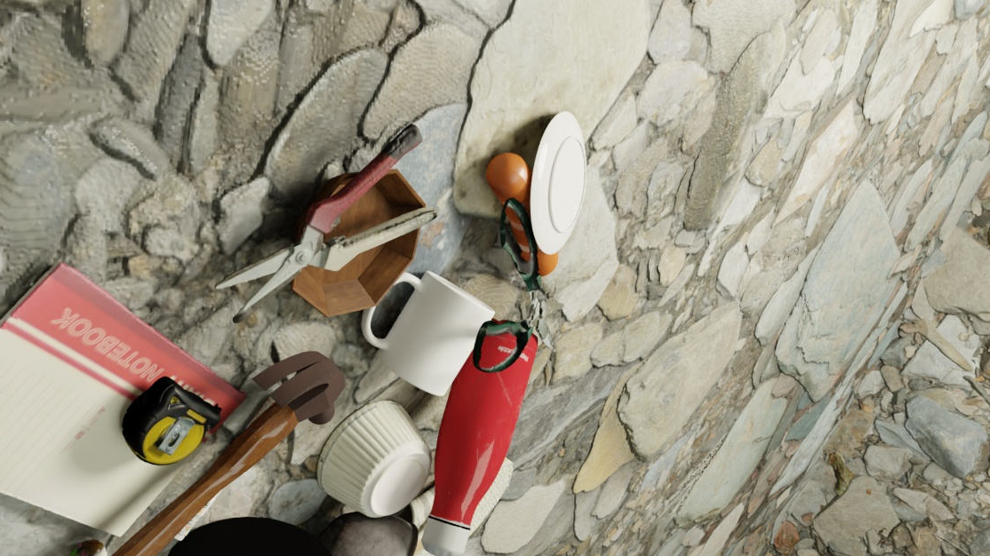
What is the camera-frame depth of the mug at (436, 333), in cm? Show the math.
Edge pixels: (364, 310), (461, 369)
Real size across the view ≈ 10.3 cm
Apparent size = √((461 - 364)² + (369 - 310)²) = 114 px
Focal length ≈ 820 px
Depth = focal length × real size / apparent size = 820 × 10.3 / 114 = 74.1 cm
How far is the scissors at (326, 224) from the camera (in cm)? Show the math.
Edge pixels: (219, 288), (415, 124)
Real size across the view ≈ 19.1 cm
Apparent size = √((415 - 219)² + (288 - 124)²) = 256 px
Depth = focal length × real size / apparent size = 820 × 19.1 / 256 = 61.2 cm
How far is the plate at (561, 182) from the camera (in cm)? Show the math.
Edge pixels: (566, 111), (549, 254)
Real size across the view ≈ 13.7 cm
Apparent size = √((566 - 549)² + (254 - 111)²) = 144 px
Depth = focal length × real size / apparent size = 820 × 13.7 / 144 = 78.0 cm
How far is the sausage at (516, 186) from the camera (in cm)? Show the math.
Edge pixels: (496, 154), (551, 272)
Real size across the view ≈ 12.5 cm
Apparent size = √((551 - 496)² + (272 - 154)²) = 130 px
Depth = focal length × real size / apparent size = 820 × 12.5 / 130 = 78.8 cm
